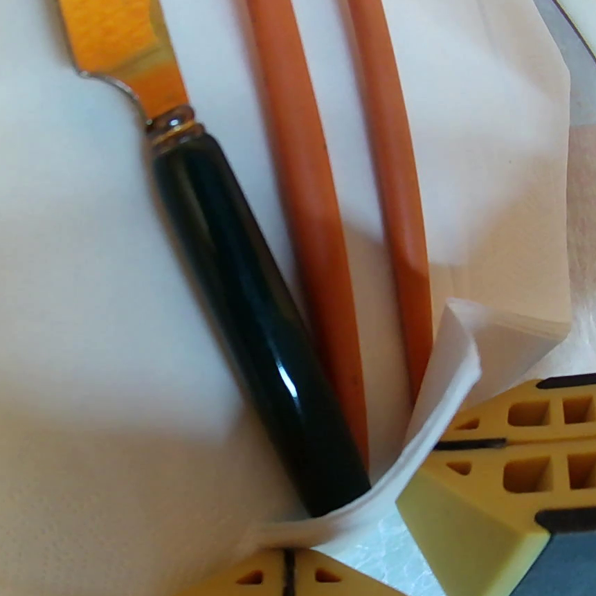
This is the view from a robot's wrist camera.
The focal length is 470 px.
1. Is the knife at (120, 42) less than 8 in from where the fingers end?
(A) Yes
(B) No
A
